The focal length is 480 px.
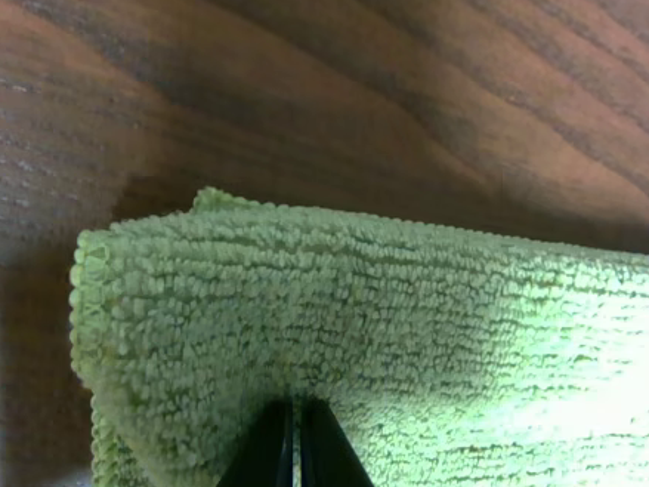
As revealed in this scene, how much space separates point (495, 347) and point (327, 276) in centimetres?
4.3

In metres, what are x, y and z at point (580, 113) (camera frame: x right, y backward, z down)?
(0.068, -0.133, -0.035)

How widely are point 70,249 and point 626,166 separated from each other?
14.7 cm

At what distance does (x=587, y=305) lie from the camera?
11.1 centimetres

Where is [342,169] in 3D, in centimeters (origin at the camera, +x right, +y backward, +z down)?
(0.4, -10.5, -1.6)

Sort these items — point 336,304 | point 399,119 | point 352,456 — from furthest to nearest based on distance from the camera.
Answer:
point 399,119
point 336,304
point 352,456

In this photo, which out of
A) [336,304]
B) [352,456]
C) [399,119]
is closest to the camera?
[352,456]

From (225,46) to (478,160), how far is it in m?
0.066

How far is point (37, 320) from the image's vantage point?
83 mm

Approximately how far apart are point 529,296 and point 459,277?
0.062 ft

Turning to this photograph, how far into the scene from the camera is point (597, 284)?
111 millimetres

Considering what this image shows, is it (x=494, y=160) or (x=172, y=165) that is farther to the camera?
(x=494, y=160)

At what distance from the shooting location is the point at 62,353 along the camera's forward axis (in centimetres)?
8.5

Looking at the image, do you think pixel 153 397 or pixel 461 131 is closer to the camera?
pixel 153 397

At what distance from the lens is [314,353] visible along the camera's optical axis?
3.55 inches

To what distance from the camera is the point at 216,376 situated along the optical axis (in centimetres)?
8.3

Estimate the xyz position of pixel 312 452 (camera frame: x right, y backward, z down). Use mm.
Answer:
(-2, -70, 31)

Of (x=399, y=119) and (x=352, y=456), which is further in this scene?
(x=399, y=119)

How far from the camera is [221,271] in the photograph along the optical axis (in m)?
0.080

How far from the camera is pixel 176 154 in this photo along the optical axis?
0.090 m

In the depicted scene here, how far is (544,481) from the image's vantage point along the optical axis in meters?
0.124

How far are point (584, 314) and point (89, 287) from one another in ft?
0.340

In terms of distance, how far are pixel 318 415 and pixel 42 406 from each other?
0.169 ft
